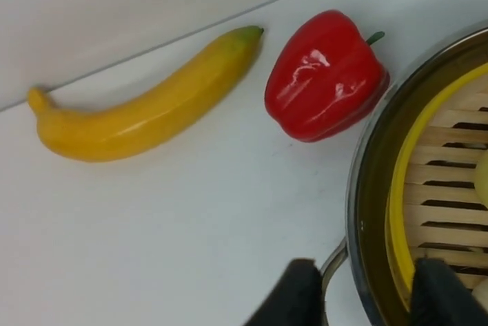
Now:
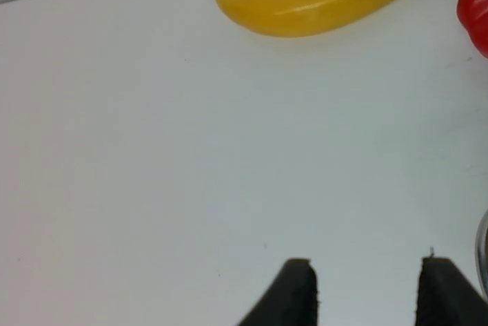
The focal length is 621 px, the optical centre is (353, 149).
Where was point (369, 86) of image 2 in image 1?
[203, 189]
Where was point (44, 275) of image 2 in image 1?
out of view
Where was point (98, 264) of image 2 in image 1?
out of view
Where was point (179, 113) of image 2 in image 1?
[20, 254]
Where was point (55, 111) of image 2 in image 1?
out of view
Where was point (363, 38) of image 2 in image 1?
[191, 146]
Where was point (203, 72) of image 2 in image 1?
[39, 209]
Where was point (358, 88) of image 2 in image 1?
[193, 192]
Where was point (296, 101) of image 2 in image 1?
[136, 218]
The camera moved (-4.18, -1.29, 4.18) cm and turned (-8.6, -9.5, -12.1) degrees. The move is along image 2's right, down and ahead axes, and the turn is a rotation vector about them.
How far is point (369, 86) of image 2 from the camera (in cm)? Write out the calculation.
In image 1: (203, 189)
Lens distortion: small
With the camera's turn undone = (203, 189) rotated by (8.6, 9.5, 12.1) degrees = (313, 75)
Disparity in x = 313 - 369 = -56 px
Pixels from centre = 313 - 353 = -40 px
Depth = (focal length * move right - pixels from centre * move ahead) / disparity = (621 * (-4.18) - (-40) * 4.18) / (-56) = (-2595.78 - (-167.2)) / (-56) = -2428.58 / (-56) = 43.4 cm
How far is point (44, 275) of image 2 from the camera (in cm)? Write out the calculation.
In image 1: out of view, so can't triangulate
Depth ~ 44.0 cm
